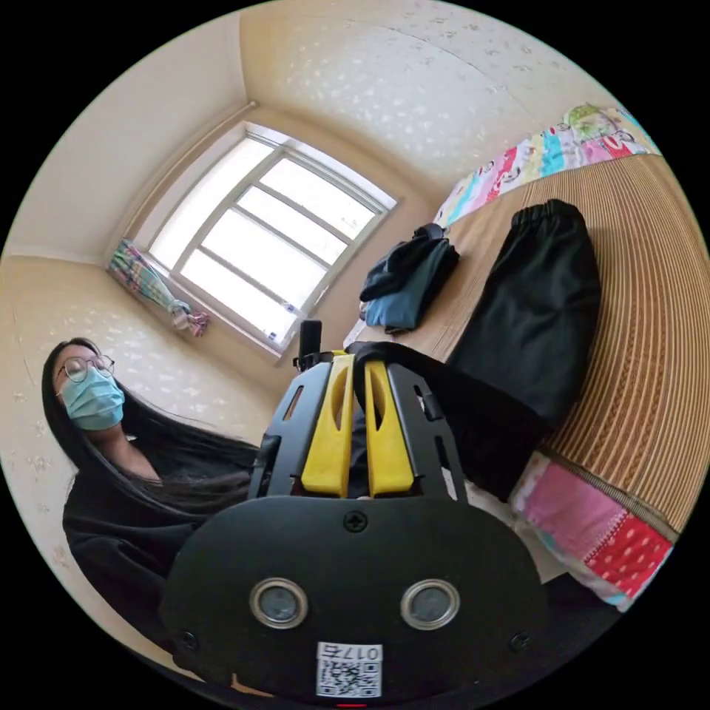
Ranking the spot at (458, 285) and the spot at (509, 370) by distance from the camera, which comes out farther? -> The spot at (458, 285).
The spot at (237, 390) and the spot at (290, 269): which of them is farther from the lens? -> The spot at (290, 269).
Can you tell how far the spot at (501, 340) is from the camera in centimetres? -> Approx. 27.9 centimeters.
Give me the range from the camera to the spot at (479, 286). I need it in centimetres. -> Approx. 42.5 centimeters.
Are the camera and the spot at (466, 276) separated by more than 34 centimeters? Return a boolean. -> True
